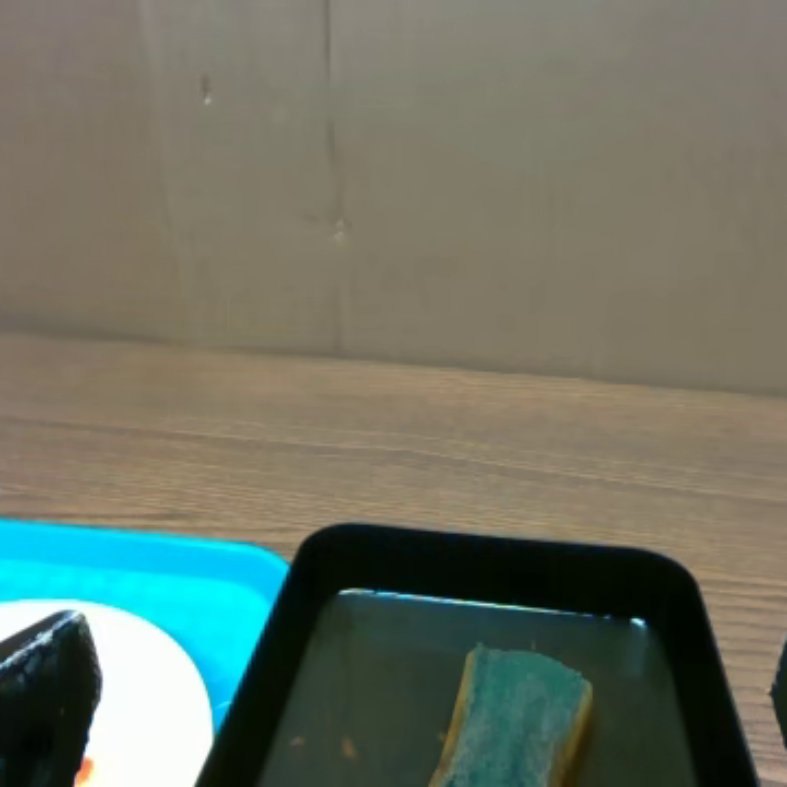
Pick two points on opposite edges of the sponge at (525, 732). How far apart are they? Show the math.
Physical span ≈ 4.9 cm
Edge pixels: (455, 711), (579, 748)
Span in the image = √((579 − 455)² + (748 − 711)²) = 129 px
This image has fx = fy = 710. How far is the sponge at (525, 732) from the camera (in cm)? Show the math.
Depth = focal length × physical span ÷ span in the image = 710 × 4.9 ÷ 129 = 27.0 cm
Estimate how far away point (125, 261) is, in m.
0.64
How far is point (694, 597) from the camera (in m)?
0.32
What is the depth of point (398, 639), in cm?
33.7
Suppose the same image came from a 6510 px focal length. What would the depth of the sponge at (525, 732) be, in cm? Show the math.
Depth = focal length × physical span ÷ span in the image = 6510 × 4.9 ÷ 129 = 247.3 cm
